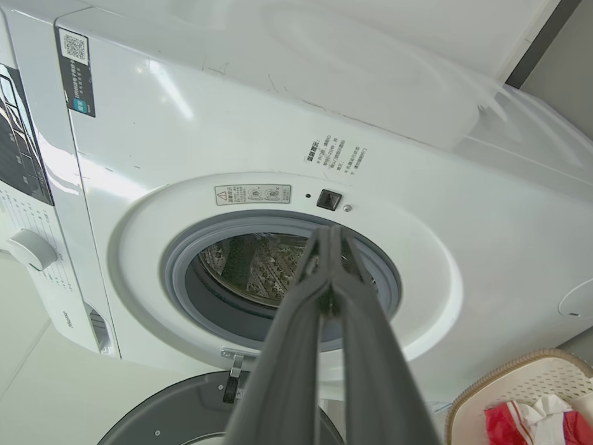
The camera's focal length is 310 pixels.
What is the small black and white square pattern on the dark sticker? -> It is a QR code.
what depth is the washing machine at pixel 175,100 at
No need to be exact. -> 260 millimetres.
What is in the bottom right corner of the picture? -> It is a cream basket with red and white fabric in it.
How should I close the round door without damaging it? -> Make sure nothing is caught in the opening, then swing the door shut gently and press until it latches.
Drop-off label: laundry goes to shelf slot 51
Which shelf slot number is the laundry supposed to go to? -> Slot 51
